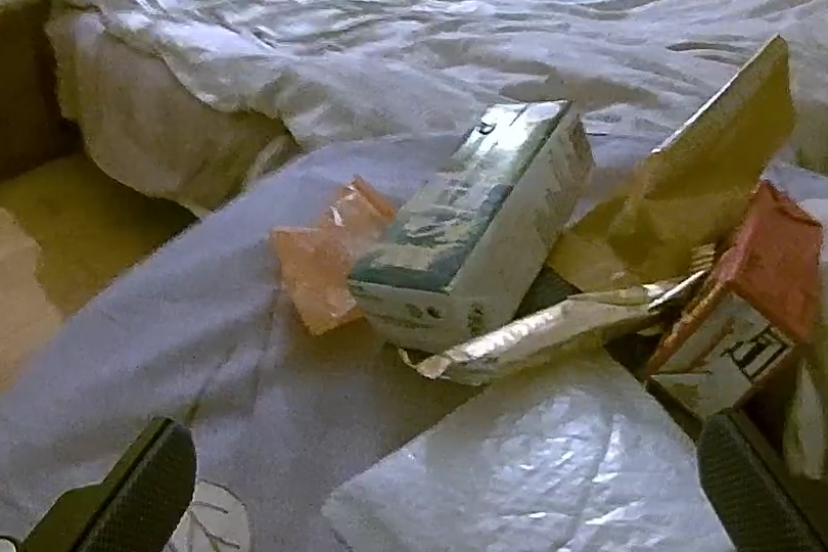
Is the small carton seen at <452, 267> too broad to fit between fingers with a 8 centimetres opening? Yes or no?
no

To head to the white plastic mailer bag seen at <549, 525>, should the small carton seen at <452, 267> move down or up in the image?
down

